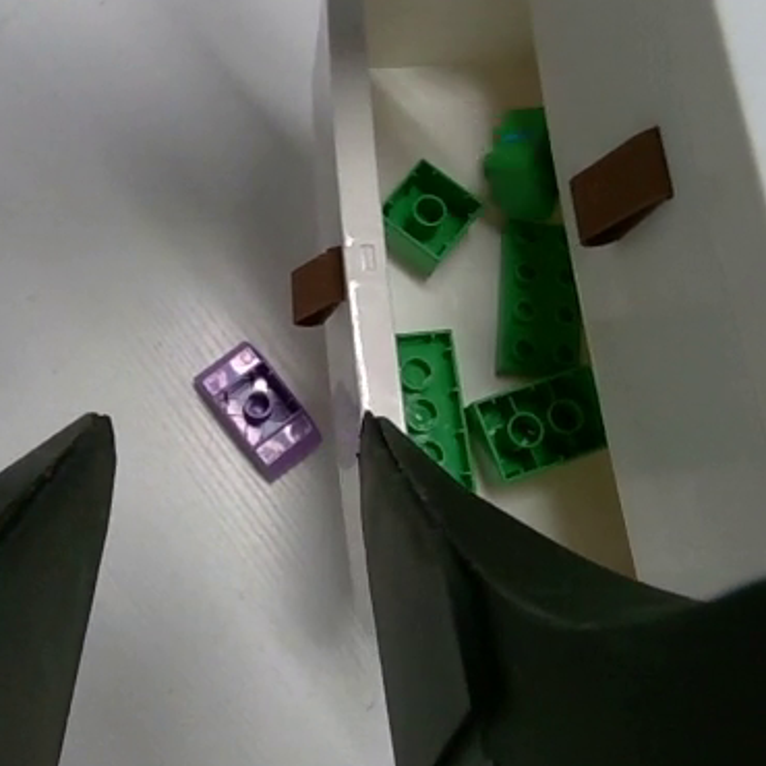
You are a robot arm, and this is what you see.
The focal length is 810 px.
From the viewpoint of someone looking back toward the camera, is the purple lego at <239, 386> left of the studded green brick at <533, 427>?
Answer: no
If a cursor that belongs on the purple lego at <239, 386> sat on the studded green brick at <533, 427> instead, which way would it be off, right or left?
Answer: right
